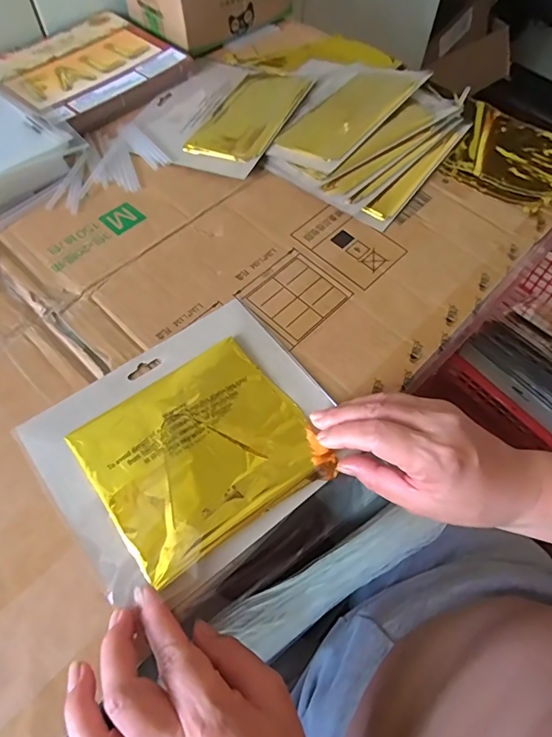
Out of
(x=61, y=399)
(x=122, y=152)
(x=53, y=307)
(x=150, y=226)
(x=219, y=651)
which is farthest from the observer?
(x=122, y=152)

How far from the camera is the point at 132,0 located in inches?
22.74

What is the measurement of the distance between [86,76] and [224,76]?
15.8 cm

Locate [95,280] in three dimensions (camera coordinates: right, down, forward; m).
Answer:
(-0.155, -0.076, 0.390)

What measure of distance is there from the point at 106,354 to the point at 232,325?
0.102 meters

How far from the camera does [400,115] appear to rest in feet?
1.544

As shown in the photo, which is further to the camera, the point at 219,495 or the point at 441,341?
the point at 441,341

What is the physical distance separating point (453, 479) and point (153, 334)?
246 millimetres

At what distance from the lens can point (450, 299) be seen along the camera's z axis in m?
0.396

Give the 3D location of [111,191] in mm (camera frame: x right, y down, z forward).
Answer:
(-162, -175, 447)

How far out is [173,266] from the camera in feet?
1.314

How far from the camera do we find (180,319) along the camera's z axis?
1.232 feet

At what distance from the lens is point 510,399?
0.635 meters

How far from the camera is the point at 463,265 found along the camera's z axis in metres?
0.413

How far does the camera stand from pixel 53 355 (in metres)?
0.356

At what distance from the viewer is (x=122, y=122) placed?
1.638 feet

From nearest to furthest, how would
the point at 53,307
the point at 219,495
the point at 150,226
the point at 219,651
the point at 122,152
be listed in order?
the point at 219,651 → the point at 219,495 → the point at 53,307 → the point at 150,226 → the point at 122,152

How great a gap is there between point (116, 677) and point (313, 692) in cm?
20.3

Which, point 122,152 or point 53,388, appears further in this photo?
point 122,152

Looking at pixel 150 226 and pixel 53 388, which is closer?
pixel 53 388

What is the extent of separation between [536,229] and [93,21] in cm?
59.4

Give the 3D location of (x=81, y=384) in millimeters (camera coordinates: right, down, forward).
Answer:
(-148, 12, 344)

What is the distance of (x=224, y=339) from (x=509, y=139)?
1.326 feet
